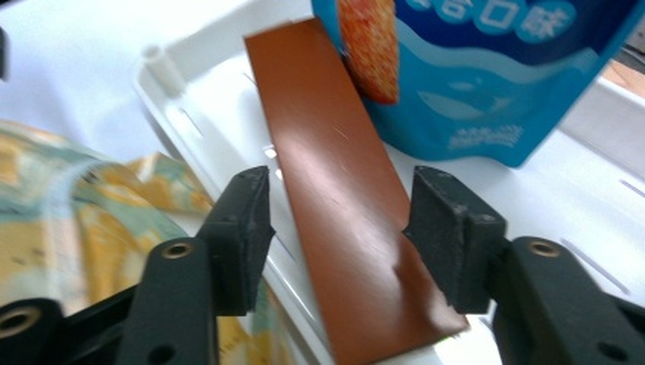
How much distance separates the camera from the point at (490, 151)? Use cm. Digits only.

19.2

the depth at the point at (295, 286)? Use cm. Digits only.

17.5

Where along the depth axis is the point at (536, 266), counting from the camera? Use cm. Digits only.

6.1

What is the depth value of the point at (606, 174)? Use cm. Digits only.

18.8

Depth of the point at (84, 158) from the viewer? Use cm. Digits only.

14.4

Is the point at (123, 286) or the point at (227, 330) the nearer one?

point at (123, 286)

